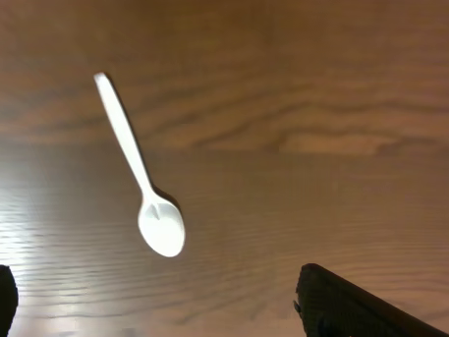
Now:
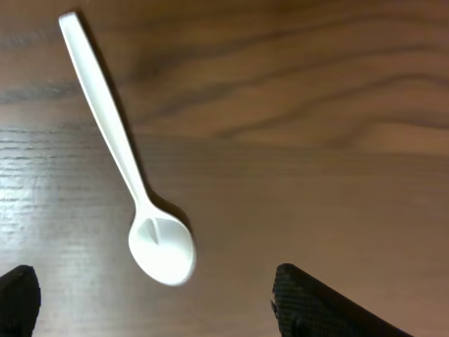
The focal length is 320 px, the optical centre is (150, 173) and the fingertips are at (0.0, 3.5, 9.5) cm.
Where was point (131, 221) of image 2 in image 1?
[139, 206]
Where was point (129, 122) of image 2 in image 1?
[138, 139]
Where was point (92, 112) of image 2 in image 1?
[116, 135]
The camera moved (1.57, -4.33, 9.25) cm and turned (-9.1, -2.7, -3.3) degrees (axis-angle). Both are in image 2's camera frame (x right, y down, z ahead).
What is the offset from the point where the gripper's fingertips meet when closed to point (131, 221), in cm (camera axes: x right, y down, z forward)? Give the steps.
Same point in image 1: (139, 206)
Lens distortion: small
With the camera's turn undone = (139, 206) rotated by (9.1, 2.7, 3.3) degrees = (154, 155)
Shift in y = 155 - 221 = -66 px
Pixels from centre = 155 - 173 = -18 px
Depth = (focal length * move down - pixels from centre * move ahead) / shift = (320 * (-4.33) - (-18) * 9.25) / (-66) = (-1385.6 - (-166.5)) / (-66) = -1219.1 / (-66) = 18.5 cm
Right of the camera = (x - centre x) * depth / focal length = (131 - 150) * 18.5 / 320 = -1.1 cm
Down from the camera = (y - centre y) * depth / focal length = (221 - 173) * 18.5 / 320 = 2.8 cm
From the fingertips = (right, down, depth) - fingertips = (-1.1, 2.8, 18.5) - (0.0, 3.5, 9.5) = (-1.1, -0.7, 9.0) cm
Between the fingers? no
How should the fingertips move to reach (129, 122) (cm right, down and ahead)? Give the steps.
Same point in image 1: (138, 139)
Lens distortion: small
With the camera's turn undone = (138, 139) rotated by (9.1, 2.7, 3.3) degrees = (157, 86)
Shift in y = 86 - 122 = -36 px
Pixels from centre = 86 - 173 = -87 px
Depth = (focal length * move down - pixels from centre * move ahead) / shift = (320 * (-4.33) - (-87) * 9.25) / (-36) = (-1385.6 - (-804.75)) / (-36) = -580.85 / (-36) = 16.1 cm
Right of the camera = (x - centre x) * depth / focal length = (129 - 150) * 16.1 / 320 = -1.1 cm
Down from the camera = (y - centre y) * depth / focal length = (122 - 173) * 16.1 / 320 = -2.6 cm
From the fingertips = (right, down, depth) - fingertips = (-1.1, -2.6, 16.1) - (0.0, 3.5, 9.5) = (-1.1, -6.1, 6.6) cm
Between the fingers? no
